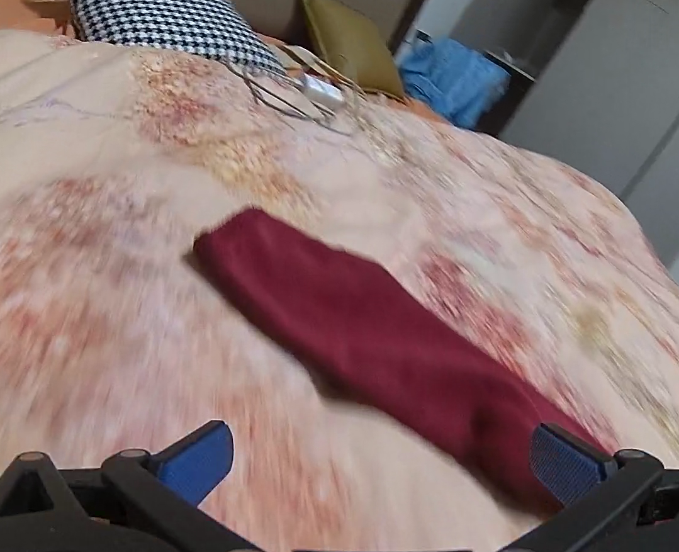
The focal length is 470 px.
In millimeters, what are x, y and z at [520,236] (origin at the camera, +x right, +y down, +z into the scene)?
(257, -60, 634)

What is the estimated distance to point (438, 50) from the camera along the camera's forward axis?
2.285 metres

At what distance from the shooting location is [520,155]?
4.120ft

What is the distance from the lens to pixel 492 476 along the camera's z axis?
0.230 metres

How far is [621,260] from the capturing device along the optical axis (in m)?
1.042

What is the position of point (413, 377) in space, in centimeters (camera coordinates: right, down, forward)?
(4.1, 5.7, 25.5)

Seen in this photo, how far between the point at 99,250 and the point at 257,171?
0.598 ft

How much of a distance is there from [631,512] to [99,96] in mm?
416

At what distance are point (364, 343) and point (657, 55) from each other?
9.413 feet

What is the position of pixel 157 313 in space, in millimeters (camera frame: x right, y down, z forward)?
(-83, 16, 201)

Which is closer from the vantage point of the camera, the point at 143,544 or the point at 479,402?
the point at 143,544

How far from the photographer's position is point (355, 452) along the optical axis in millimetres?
207

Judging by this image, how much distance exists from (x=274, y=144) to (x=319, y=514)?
33.6 centimetres

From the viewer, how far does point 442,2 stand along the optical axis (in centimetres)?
215.1

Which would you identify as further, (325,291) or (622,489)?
(325,291)

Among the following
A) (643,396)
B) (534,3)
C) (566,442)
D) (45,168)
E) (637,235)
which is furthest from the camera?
(534,3)

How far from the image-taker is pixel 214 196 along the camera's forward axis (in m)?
0.307

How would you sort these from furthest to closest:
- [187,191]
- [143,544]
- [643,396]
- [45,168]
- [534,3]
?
[534,3] > [643,396] > [187,191] > [45,168] > [143,544]

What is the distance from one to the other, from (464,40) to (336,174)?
2.567 m

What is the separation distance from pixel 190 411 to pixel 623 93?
287.6 centimetres

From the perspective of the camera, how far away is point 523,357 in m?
0.361

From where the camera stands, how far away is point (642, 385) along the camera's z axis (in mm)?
447

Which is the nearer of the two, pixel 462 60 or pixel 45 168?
pixel 45 168
